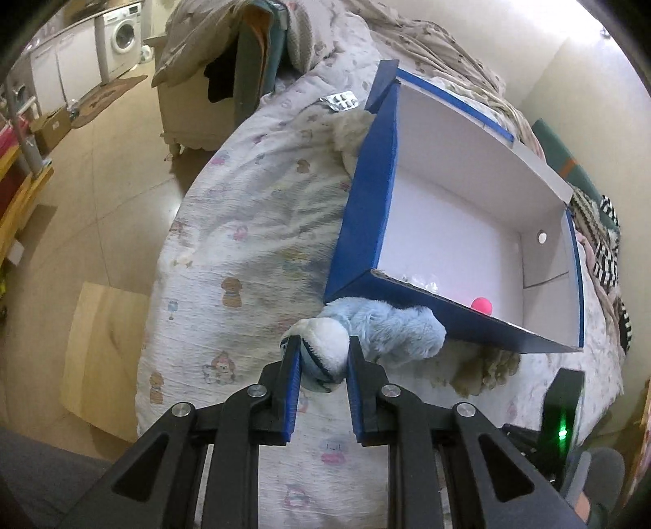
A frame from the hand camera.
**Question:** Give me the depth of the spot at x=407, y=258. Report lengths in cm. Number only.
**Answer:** 28.4

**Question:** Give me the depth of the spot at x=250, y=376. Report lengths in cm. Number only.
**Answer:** 19.9

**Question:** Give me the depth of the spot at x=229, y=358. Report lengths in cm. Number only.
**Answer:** 20.0

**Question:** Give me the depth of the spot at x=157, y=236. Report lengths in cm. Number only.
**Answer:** 72.8

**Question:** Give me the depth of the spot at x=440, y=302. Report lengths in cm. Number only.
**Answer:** 14.7

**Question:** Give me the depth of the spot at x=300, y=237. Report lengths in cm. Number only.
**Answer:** 26.9

